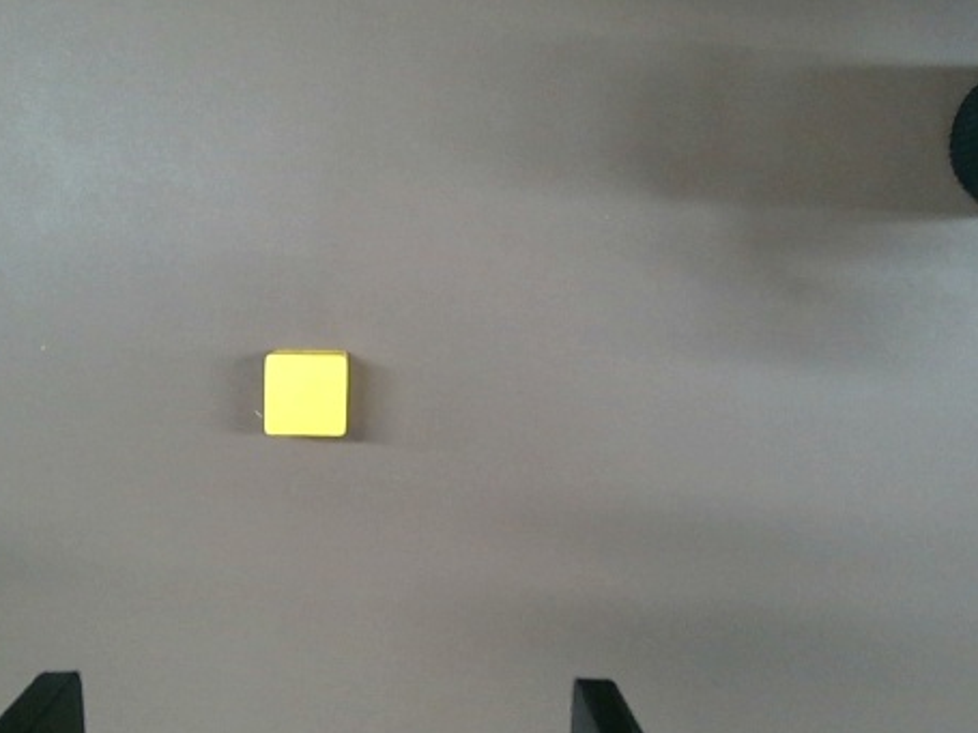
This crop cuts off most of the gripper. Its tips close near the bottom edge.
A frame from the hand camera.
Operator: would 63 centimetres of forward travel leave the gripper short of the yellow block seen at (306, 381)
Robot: No
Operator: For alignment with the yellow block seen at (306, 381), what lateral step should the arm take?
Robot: Left: 3.6 centimetres
